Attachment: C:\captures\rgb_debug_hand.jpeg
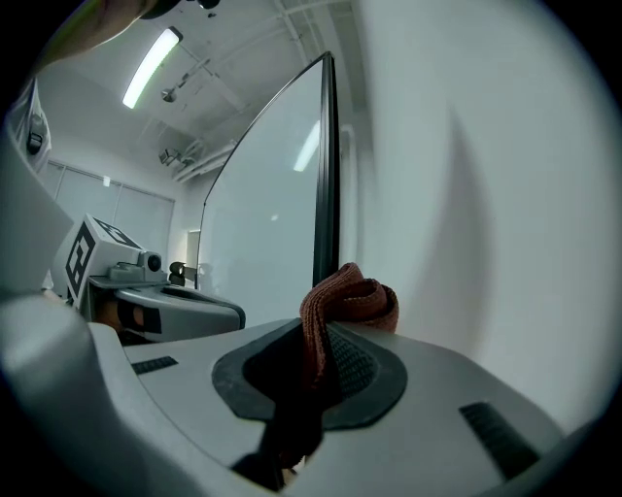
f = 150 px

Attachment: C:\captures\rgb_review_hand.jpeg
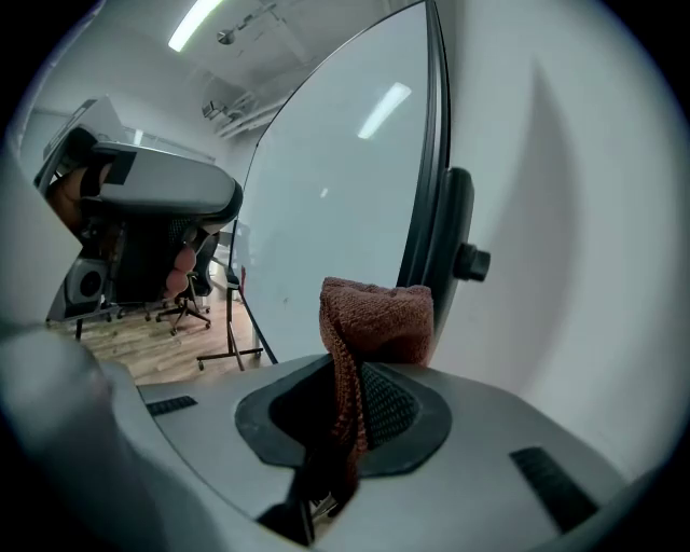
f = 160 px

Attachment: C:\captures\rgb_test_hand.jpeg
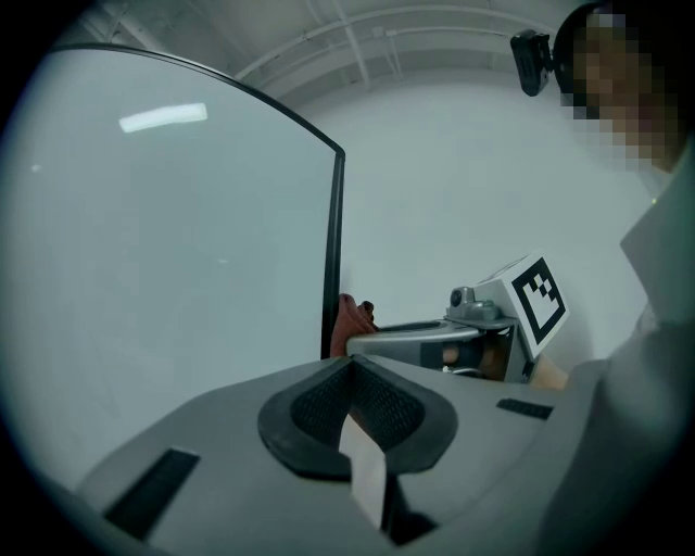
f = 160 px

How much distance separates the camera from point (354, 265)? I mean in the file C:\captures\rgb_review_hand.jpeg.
16.6 centimeters
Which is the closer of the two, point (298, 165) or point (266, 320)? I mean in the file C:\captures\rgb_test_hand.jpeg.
Point (266, 320)
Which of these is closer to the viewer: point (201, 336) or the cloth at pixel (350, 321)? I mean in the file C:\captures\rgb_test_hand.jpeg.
Point (201, 336)
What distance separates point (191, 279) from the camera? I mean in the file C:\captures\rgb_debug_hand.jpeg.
222.6 centimeters
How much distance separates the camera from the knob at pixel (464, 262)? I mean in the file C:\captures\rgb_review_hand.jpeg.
8.5 centimeters
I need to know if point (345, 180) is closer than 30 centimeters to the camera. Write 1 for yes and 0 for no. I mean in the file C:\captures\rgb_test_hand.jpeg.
0
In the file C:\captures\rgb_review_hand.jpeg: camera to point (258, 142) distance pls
83.9 centimeters
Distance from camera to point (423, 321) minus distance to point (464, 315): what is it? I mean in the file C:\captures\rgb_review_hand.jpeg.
-32.6 centimeters
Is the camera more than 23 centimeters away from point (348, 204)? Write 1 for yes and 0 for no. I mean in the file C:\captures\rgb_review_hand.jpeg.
0
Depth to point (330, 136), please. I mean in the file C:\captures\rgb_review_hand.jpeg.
22.0 centimeters
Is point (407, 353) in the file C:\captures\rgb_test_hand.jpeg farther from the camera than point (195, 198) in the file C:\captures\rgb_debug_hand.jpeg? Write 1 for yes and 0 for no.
0
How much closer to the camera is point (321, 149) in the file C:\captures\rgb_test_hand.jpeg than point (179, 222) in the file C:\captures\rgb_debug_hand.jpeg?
235.5 centimeters
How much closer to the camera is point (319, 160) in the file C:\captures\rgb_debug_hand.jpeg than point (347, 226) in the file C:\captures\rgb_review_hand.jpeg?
2.7 centimeters
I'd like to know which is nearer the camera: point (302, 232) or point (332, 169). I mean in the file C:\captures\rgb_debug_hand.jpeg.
Point (332, 169)
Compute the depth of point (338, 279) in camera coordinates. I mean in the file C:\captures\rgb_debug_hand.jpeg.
11.0 centimeters
